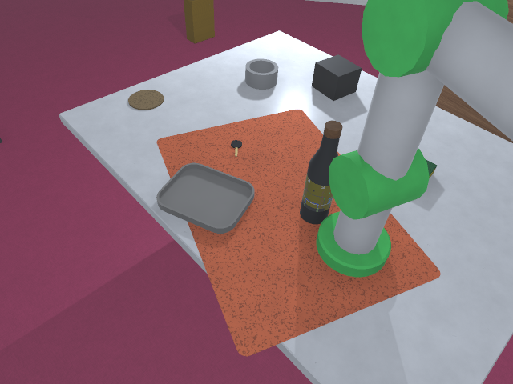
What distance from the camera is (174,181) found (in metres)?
0.872

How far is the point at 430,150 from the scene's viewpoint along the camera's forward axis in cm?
99.6

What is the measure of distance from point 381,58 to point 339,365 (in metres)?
0.460

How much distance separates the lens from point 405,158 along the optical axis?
21.73 inches

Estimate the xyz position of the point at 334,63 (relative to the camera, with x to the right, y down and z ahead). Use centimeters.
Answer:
(22.8, -37.6, 113.2)

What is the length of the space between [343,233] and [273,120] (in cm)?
46.1

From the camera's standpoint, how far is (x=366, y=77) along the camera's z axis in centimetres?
124.3

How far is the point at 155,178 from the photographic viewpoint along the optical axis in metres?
0.885

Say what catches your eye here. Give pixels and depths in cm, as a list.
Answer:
- bottle (319, 177): 71.5 cm
- tray (206, 198): 84.4 cm

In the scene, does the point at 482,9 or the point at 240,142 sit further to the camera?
the point at 240,142

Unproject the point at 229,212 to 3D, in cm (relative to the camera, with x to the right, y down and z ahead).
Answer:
(-5.7, 4.3, 81.8)

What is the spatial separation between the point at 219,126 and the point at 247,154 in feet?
0.438

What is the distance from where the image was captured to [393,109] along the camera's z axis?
50.2 cm

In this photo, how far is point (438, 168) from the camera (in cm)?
95.0

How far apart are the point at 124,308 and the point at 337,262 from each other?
985mm

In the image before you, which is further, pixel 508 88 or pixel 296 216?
pixel 296 216

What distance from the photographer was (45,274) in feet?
4.889

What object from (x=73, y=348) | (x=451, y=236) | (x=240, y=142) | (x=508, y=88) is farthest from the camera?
(x=73, y=348)
